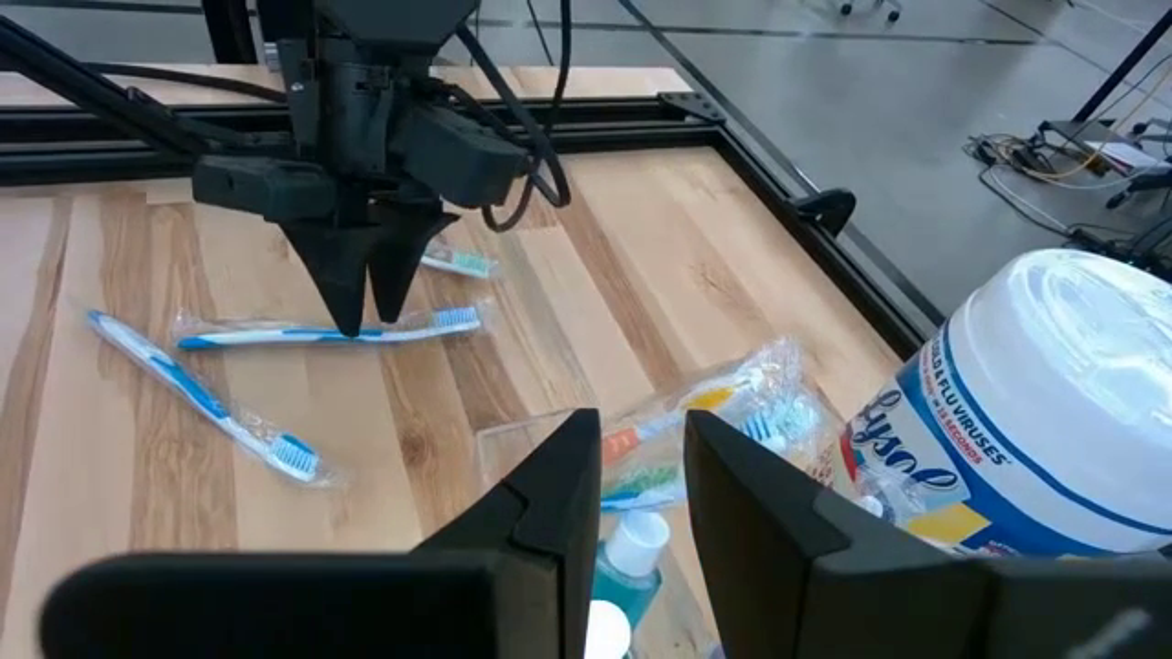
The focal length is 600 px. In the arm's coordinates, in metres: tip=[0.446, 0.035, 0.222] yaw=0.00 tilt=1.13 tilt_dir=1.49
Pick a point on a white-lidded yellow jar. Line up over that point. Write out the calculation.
White-lidded yellow jar: pixel (1044, 421)
Where the gripper would land: below the picture
Gap right in the picture ~ 0.152 m
Gap up in the picture ~ 0.053 m
Picture right, in the arm's axes = (cos(yaw), sin(yaw)) = (cos(0.00), sin(0.00)) = (1.000, 0.000)
Picture up, in the arm's axes = (-sin(yaw), cos(yaw)) = (0.000, 1.000)
Move = gap right * picture right + gap up * picture up = 0.152 * (1.000, 0.000) + 0.053 * (0.000, 1.000) = (0.152, 0.053) m
Target = tip + move = (0.446, 0.035) + (0.152, 0.053) = (0.598, 0.088) m
Distance to move = sqrt(0.152**2 + 0.053**2) = 0.161 m
Lined up before moving (within 0.02 m)? 0.161 >= 0.02, so no
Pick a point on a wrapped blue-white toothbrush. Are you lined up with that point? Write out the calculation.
Wrapped blue-white toothbrush: pixel (277, 334)
Where the gripper would land: below the picture
Gap right in the picture ~ -0.174 m
Gap up in the picture ~ 0.199 m
Picture right, in the arm's axes = (cos(yaw), sin(yaw)) = (cos(0.00), sin(0.00)) = (1.000, 0.000)
Picture up, in the arm's axes = (-sin(yaw), cos(yaw)) = (0.000, 1.000)
Move = gap right * picture right + gap up * picture up = -0.174 * (1.000, 0.000) + 0.199 * (0.000, 1.000) = (-0.174, 0.199) m
Target = tip + move = (0.446, 0.035) + (-0.174, 0.199) = (0.272, 0.234) m
Distance to move = sqrt((-0.174)**2 + 0.199**2) = 0.264 m
Lined up (within 0.02 m)? 0.264 >= 0.02, so no
